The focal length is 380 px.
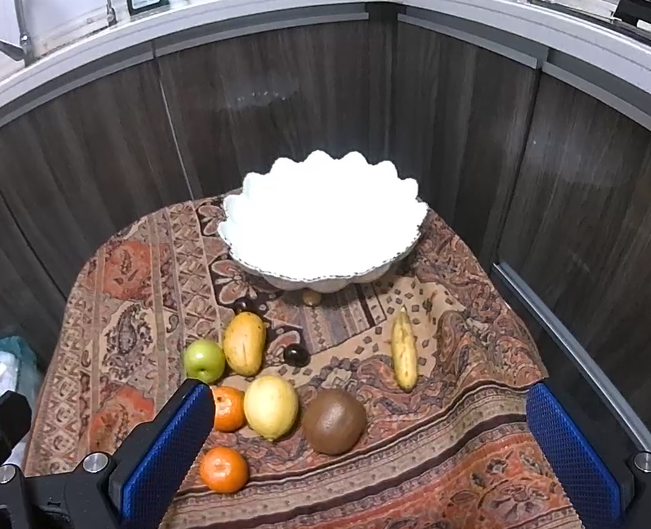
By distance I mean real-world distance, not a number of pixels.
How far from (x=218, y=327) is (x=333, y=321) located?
0.473 ft

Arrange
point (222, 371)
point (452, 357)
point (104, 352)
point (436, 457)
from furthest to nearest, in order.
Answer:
1. point (104, 352)
2. point (222, 371)
3. point (452, 357)
4. point (436, 457)

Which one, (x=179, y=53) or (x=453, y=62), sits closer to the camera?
(x=453, y=62)

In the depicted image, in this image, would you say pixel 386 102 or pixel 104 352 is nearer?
pixel 104 352

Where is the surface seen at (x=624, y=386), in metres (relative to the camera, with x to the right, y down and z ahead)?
(0.385, 0.162, 0.364)

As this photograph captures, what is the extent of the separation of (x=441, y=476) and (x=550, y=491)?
0.11m

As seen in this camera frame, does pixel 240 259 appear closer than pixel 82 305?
Yes

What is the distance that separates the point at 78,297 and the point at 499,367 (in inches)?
23.68

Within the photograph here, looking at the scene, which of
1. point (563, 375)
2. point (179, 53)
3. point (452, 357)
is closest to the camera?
point (452, 357)

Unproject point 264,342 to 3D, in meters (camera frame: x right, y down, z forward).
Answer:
(-0.071, 0.088, 0.425)

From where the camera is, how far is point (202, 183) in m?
0.73

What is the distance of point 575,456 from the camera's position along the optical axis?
68 mm

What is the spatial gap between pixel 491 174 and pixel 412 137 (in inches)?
9.20

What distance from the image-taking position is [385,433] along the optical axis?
34.8cm

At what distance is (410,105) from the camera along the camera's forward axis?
0.67 metres

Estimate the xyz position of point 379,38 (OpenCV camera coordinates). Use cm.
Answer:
(9.4, -44.5, 64.6)

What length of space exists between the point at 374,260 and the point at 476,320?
15.9 cm

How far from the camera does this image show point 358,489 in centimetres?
30.8

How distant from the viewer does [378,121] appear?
0.78 metres

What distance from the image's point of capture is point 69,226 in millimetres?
664

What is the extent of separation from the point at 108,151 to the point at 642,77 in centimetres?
79.3

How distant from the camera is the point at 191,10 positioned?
48.8 centimetres

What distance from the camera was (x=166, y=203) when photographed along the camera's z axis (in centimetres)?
73.1
